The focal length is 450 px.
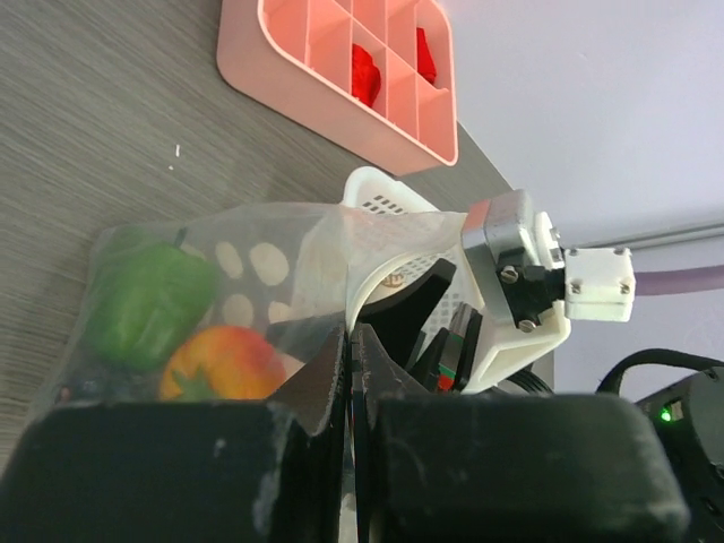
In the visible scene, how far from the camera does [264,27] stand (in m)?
0.350

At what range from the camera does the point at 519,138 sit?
802 millimetres

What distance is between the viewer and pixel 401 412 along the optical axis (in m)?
0.035

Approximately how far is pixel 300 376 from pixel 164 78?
36.6cm

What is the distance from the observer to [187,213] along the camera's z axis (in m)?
0.368

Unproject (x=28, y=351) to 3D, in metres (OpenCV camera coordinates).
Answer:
(-0.208, 0.048, 0.273)

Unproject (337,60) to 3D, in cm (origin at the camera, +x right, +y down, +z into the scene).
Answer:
(-2.7, -22.4, 46.3)

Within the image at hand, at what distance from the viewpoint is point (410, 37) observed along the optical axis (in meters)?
0.561

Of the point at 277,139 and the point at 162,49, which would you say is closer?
the point at 162,49

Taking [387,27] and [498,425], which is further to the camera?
[387,27]

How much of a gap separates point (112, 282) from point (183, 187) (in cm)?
10.5

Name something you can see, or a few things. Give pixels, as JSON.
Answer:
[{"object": "zip-top bag", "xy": [255, 266]}]

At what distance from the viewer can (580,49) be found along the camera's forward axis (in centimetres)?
62.7

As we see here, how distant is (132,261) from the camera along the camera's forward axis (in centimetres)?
30.9

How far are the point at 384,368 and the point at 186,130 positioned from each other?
0.350 m

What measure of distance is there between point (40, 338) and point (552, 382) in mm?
922

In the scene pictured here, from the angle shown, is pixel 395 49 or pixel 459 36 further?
pixel 459 36

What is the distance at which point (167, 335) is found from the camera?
11.21 inches
